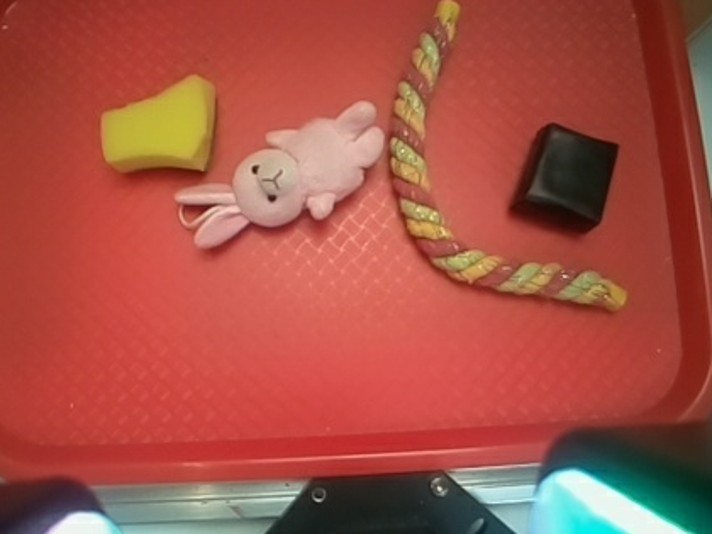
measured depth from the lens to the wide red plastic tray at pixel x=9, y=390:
29cm
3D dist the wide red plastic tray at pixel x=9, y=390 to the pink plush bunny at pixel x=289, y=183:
19cm
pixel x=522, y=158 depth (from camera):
33cm
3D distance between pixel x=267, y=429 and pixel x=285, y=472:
3cm
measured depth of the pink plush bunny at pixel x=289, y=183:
30cm
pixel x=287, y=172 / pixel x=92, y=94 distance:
13cm
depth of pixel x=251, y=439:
29cm
